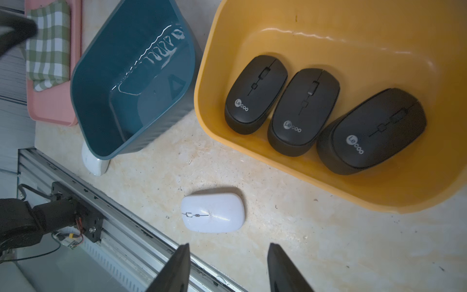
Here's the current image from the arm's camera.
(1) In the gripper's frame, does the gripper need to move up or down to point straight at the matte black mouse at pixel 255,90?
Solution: up
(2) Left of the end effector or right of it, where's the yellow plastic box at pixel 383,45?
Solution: right
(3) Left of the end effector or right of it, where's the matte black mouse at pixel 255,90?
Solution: right
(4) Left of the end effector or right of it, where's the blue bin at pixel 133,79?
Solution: left
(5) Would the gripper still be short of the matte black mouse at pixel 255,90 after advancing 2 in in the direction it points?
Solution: yep
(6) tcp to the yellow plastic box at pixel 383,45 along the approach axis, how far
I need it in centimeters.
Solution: 13.9 cm
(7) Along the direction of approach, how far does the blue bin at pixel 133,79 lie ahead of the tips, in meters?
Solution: 0.271 m
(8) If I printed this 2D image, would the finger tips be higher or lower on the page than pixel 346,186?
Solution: lower
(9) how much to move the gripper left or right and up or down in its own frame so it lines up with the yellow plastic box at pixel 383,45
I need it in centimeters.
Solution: right 15.9 cm, up 10.5 cm
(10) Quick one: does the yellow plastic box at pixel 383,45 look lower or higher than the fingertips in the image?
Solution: higher
